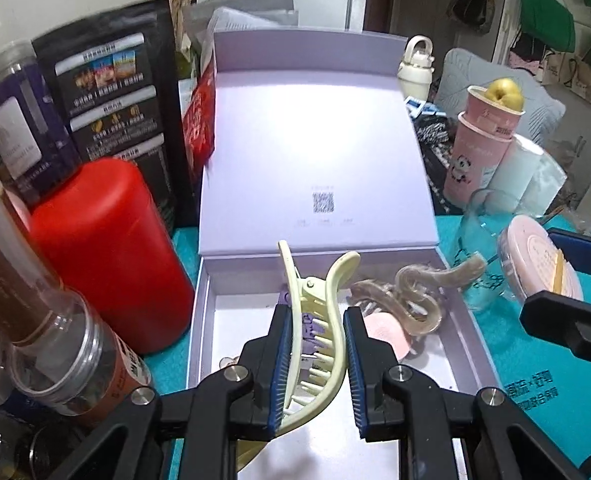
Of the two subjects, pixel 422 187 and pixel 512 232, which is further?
pixel 422 187

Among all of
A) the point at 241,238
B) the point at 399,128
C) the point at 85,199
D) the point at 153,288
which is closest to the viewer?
the point at 85,199

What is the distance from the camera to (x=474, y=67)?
0.63 metres

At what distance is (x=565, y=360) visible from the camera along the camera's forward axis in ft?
0.74

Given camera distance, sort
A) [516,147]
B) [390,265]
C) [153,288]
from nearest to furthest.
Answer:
1. [153,288]
2. [390,265]
3. [516,147]

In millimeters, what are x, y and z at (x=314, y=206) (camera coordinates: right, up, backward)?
(16, 30, -274)

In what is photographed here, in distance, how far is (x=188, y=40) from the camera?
44.5cm

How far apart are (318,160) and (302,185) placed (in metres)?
0.03

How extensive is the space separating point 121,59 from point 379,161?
0.27m

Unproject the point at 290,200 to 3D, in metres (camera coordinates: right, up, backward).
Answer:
(-0.005, 0.035, -0.274)

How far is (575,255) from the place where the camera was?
0.10 m

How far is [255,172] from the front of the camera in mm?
279

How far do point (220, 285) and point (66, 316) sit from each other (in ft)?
0.51

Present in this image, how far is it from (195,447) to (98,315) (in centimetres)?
16.1

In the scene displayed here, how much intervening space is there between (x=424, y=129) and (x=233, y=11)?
1.433ft

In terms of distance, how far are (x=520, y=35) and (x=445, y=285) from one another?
6.367 feet

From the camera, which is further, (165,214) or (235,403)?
(165,214)

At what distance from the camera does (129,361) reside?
187mm

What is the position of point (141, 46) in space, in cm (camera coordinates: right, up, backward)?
(-14.2, 17.1, -21.0)

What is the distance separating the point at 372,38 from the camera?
11.38 inches

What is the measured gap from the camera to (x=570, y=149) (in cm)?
135.6

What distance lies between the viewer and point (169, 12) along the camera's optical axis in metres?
0.21

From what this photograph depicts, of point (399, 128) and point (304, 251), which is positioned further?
point (399, 128)
